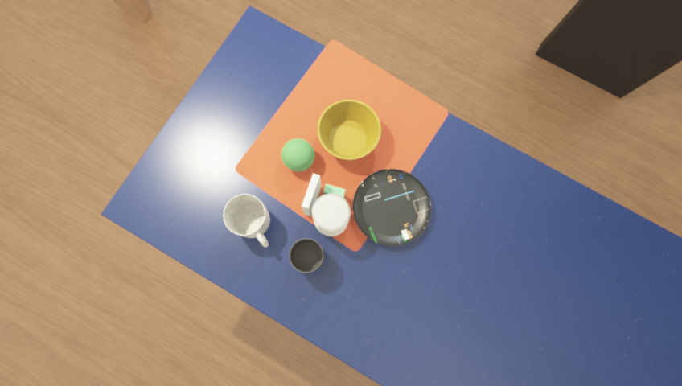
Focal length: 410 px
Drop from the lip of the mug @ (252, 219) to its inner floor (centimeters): 7.9
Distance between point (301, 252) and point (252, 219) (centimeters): 13.0
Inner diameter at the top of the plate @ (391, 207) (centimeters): 16.8
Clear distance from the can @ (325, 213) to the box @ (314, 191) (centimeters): 0.7
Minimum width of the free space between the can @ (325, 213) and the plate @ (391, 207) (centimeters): 1.1
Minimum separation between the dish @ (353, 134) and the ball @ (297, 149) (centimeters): 2.2
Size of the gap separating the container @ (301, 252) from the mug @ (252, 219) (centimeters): 5.0
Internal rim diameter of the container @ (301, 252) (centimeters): 6.4
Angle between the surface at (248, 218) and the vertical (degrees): 90
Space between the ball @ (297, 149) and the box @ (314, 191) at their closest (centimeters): 3.3
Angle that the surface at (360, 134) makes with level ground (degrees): 1
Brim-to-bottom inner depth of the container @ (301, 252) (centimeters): 7.4
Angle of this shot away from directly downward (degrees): 12
